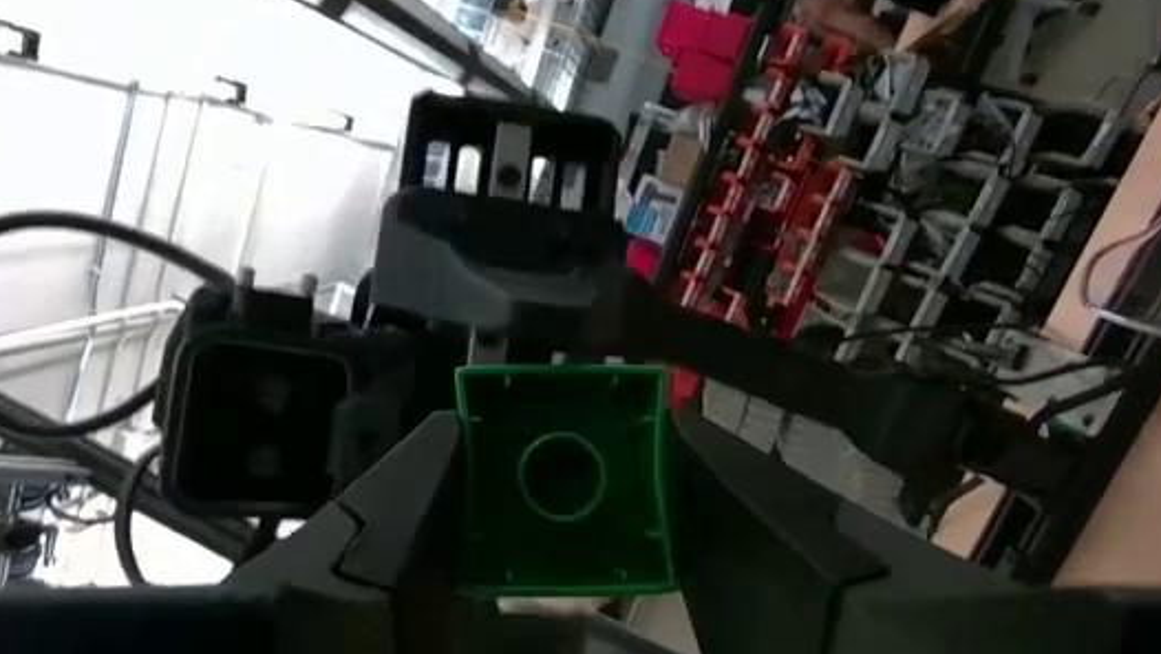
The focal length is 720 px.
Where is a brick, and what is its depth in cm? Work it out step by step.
Position in the image: (563, 476)
Opposite edges: (564, 364), (567, 594)
Size in pixels = √((567 - 564)² + (594 - 364)²) = 230 px
Physical size ≈ 3.1 cm
Distance from the camera = focal length × physical size / size in pixels = 720 × 3.1 / 230 = 9.7 cm
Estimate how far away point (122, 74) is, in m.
2.340
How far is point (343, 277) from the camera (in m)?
4.317
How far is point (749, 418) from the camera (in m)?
2.650
